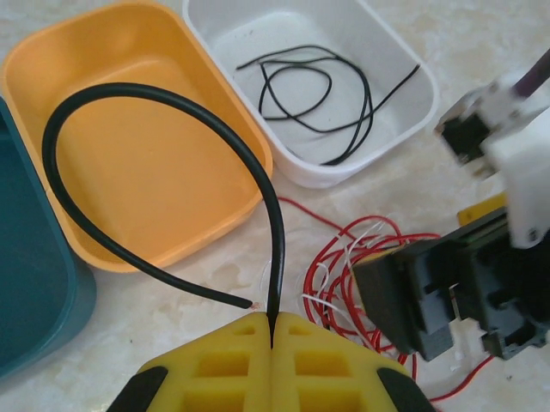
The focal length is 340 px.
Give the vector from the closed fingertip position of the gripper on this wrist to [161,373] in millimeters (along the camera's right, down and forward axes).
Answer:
(-21, -4, -32)

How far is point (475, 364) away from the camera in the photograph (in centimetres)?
28.1

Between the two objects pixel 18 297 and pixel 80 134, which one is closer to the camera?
pixel 18 297

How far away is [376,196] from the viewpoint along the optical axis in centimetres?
33.0

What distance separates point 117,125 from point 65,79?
0.069 metres

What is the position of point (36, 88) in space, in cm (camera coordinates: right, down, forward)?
(-21.8, -11.2, 31.3)

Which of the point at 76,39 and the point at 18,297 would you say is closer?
the point at 18,297

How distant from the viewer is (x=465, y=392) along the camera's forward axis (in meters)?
0.274

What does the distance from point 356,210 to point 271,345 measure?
26.5cm

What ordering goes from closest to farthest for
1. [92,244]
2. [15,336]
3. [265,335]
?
[265,335] → [92,244] → [15,336]

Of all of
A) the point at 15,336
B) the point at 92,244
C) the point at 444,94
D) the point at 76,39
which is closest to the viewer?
the point at 92,244

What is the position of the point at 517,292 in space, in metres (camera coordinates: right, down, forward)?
(0.117, 0.039, 0.158)

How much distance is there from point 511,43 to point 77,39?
487 mm

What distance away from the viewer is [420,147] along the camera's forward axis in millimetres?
352

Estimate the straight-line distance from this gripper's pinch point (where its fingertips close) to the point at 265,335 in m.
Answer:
0.017

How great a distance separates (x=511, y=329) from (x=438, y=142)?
0.794ft

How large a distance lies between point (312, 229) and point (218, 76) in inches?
6.26

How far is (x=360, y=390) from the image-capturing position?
59 millimetres

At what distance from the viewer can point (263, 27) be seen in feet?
1.284

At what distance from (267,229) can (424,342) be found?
0.557 feet

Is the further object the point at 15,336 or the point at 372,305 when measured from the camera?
the point at 15,336

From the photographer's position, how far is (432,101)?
0.959 ft

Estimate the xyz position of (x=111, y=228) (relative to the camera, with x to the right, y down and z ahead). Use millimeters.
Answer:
(-142, 18, 302)

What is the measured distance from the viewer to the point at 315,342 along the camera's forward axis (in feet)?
0.245

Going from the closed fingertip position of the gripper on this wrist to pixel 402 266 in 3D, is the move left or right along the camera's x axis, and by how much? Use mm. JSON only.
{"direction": "right", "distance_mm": 66}

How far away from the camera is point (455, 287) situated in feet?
0.546

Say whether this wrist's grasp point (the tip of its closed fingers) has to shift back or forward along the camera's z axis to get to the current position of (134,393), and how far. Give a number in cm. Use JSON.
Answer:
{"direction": "back", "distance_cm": 3.7}
